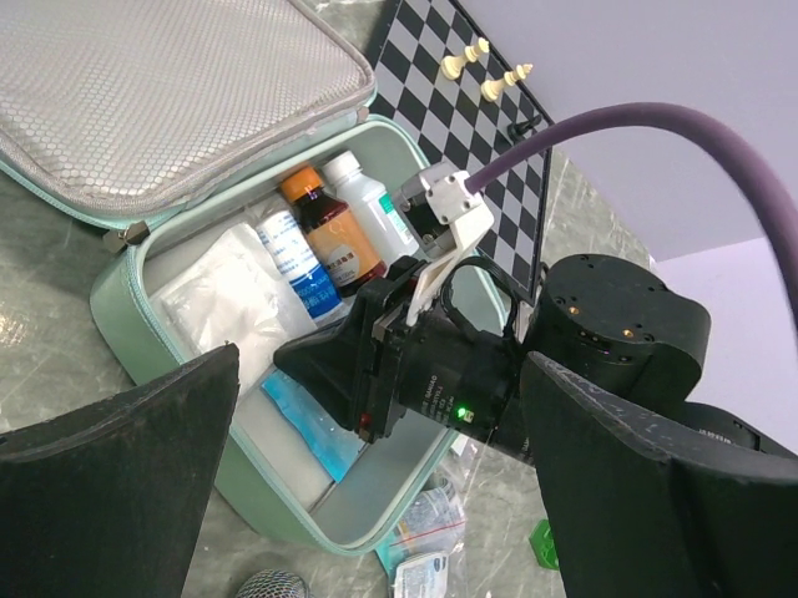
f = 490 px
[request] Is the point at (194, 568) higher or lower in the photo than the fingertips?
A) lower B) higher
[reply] A
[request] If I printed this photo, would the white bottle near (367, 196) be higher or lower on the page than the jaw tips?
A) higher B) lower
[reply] A
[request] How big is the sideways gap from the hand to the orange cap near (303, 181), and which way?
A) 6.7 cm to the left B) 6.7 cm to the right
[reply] A
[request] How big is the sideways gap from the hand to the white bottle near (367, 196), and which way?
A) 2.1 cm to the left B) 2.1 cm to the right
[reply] A
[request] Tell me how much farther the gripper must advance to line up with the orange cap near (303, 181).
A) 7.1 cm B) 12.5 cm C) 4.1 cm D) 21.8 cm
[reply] D
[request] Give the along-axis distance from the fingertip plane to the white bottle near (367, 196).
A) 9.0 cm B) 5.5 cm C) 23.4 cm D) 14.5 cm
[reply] C
